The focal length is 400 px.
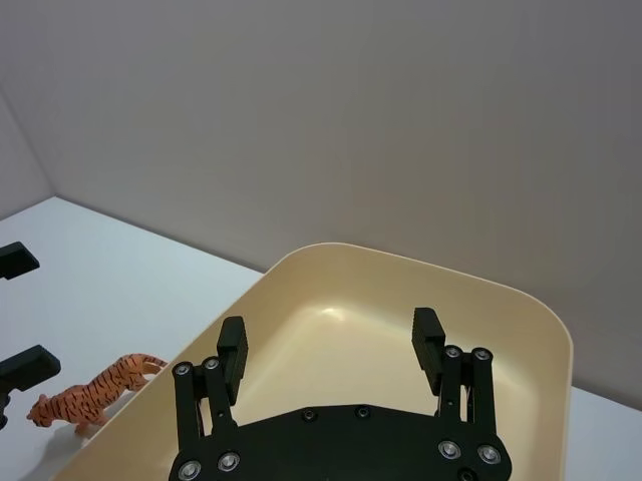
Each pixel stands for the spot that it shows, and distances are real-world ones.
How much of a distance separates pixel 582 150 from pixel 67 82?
0.560m

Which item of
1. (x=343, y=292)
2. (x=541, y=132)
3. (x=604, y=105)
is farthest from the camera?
(x=343, y=292)

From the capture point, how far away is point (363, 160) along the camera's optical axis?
330 mm

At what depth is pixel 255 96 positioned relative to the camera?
35.2 cm

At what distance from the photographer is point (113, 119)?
0.485m

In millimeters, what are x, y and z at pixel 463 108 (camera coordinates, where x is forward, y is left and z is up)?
(265, -95, 89)

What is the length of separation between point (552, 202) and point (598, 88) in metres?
0.077

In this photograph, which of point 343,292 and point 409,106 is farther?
point 343,292

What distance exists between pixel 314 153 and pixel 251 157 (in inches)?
3.09

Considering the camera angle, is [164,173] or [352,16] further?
[164,173]

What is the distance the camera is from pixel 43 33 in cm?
46.1

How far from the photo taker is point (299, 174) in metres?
0.376

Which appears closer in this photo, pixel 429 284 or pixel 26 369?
pixel 26 369

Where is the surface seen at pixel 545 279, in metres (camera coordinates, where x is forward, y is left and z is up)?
(0.301, -0.171, -0.030)

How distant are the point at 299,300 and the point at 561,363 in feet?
0.771

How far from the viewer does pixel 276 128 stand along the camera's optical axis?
1.180 feet

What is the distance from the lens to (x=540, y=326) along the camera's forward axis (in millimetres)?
306

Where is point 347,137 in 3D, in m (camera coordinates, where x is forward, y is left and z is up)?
(0.325, -0.020, 0.085)

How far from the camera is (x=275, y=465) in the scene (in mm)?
100

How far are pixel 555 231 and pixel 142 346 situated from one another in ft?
1.319

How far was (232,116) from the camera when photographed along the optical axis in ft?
1.248

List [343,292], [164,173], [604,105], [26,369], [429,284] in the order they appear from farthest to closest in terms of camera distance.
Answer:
[164,173] → [343,292] → [429,284] → [604,105] → [26,369]

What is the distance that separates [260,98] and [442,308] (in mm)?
249
